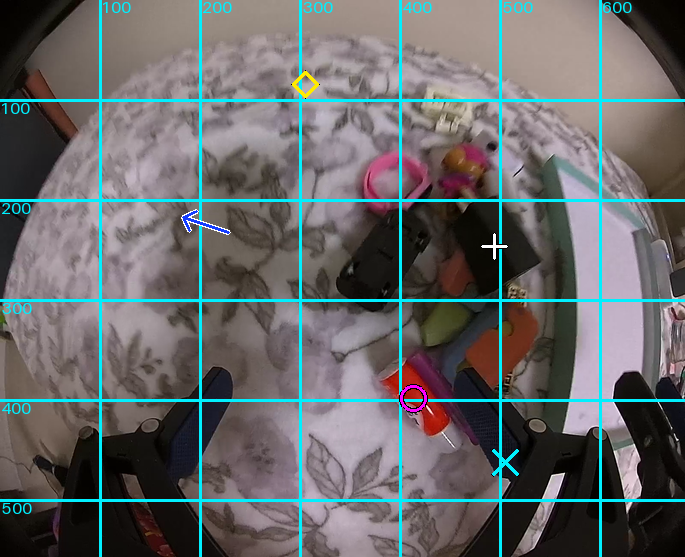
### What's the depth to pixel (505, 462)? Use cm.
It's about 6.0 centimetres away.

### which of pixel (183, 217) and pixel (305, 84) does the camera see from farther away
That's pixel (305, 84).

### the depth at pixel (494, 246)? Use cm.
It's roughly 12.7 centimetres from the lens.

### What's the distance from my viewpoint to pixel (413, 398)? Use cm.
14.0 centimetres.

